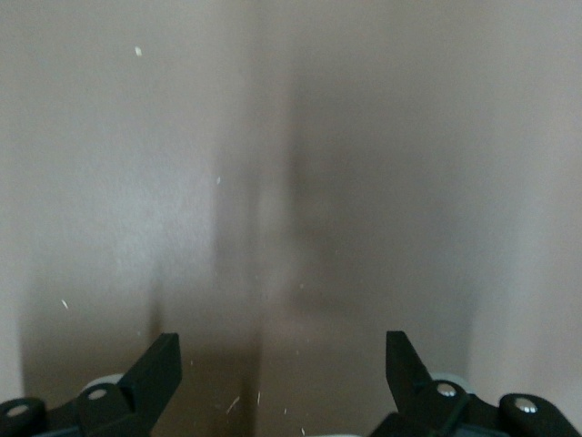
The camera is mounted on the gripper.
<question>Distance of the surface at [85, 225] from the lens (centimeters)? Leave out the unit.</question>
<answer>25.2</answer>
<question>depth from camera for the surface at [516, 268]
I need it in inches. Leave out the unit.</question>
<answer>12.0</answer>
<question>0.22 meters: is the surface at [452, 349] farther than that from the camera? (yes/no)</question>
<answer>yes</answer>
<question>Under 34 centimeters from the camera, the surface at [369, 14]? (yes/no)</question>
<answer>yes</answer>
